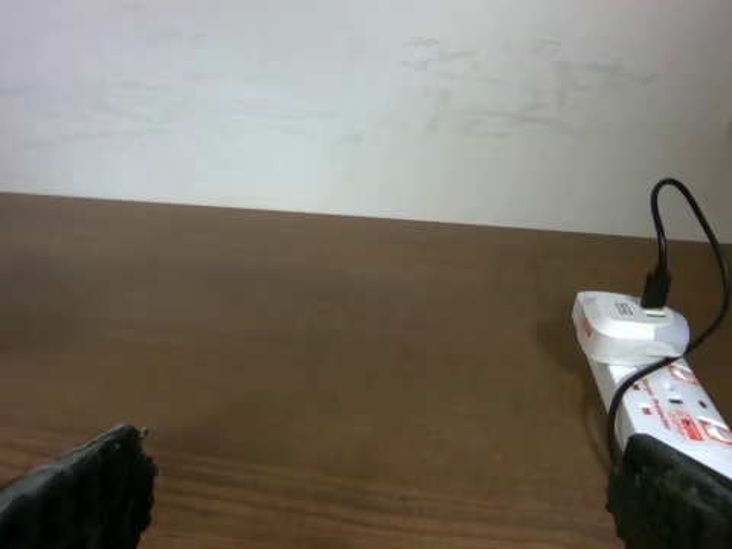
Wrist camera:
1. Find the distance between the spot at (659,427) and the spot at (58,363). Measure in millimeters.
418 mm
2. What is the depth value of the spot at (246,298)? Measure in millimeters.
462 mm
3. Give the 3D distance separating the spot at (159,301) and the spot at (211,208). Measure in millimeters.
223 mm
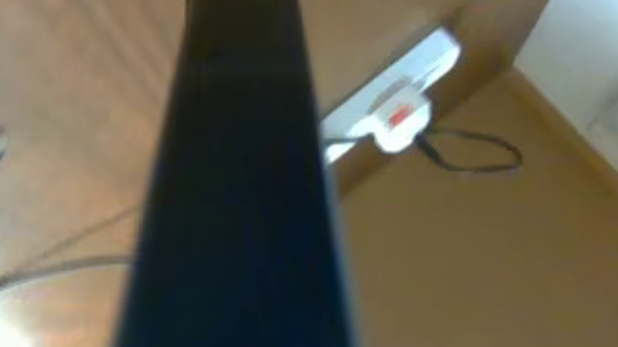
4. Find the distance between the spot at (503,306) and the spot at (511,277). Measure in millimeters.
43 mm
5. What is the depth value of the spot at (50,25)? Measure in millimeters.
261 mm
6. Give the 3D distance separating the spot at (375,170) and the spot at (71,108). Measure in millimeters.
722 mm
